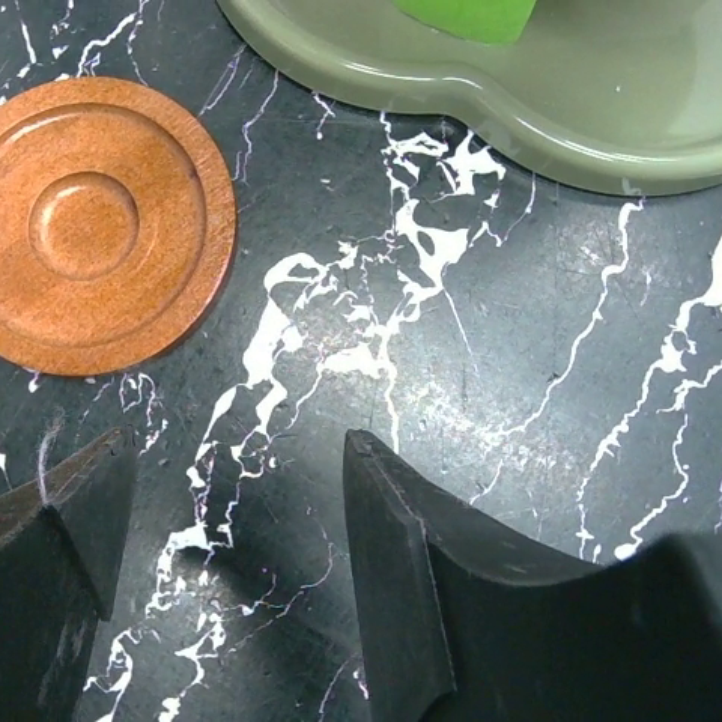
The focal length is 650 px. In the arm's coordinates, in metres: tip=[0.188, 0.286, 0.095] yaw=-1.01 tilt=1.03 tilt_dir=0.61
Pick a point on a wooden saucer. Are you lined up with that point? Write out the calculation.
Wooden saucer: at (83, 226)
Going straight down, the gripper lands at: (263, 452)
Error right in the picture ≈ -0.064 m
Error up in the picture ≈ 0.081 m
Picture right, in the arm's axes = (cos(yaw), sin(yaw)) = (cos(-1.01), sin(-1.01)) = (0.532, -0.847)
Picture up, in the arm's axes = (-sin(yaw), cos(yaw)) = (0.847, 0.532)
Move = error right × picture right + error up × picture up = -0.064 × (0.532, -0.847) + 0.081 × (0.847, 0.532) = (0.035, 0.097) m
Goal = tip + move = (0.188, 0.286) + (0.035, 0.097) = (0.223, 0.383) m
Distance to move = √(0.035² + 0.097²) = 0.103 m
Lined up (within 0.02 m)? 0.103 ≥ 0.02, so no
